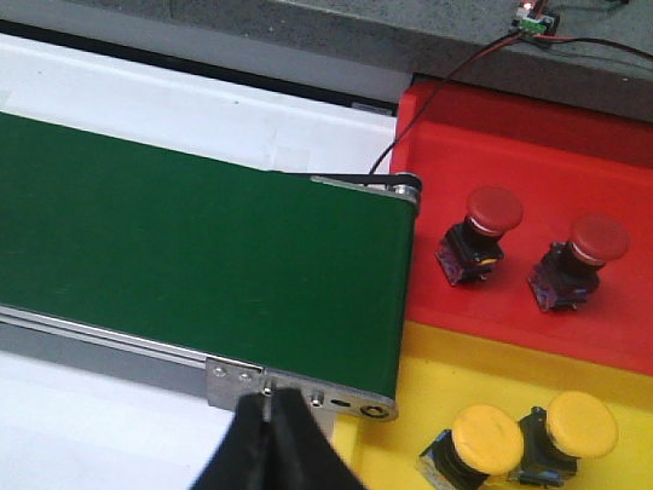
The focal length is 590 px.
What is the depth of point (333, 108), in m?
0.565
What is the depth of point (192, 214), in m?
0.399
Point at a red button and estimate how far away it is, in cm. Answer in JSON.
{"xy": [495, 211], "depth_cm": 40.7}
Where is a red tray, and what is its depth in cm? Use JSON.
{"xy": [573, 162], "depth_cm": 54.3}
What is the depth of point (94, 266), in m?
0.372
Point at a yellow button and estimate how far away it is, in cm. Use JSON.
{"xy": [487, 438], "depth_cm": 31.9}
